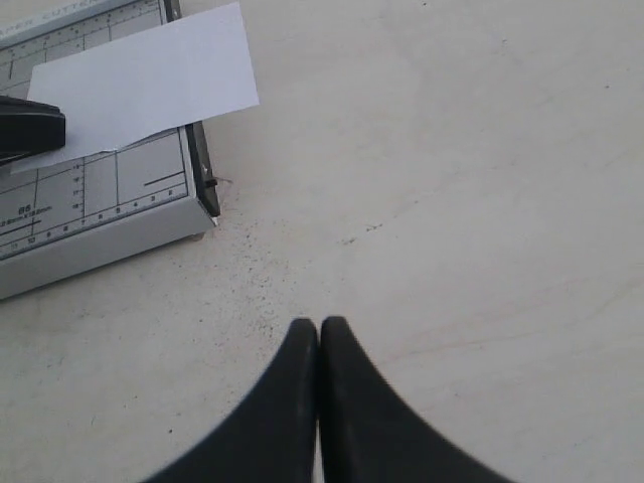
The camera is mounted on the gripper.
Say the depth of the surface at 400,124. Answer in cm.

31.5 cm.

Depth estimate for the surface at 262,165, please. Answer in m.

It's 0.322 m away.

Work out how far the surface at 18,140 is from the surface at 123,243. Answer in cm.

That's roughly 8.7 cm.

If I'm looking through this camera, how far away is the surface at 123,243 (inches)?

The camera is 11.3 in from the surface at 123,243.

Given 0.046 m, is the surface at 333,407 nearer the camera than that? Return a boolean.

False

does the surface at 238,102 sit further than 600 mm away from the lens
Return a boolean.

False

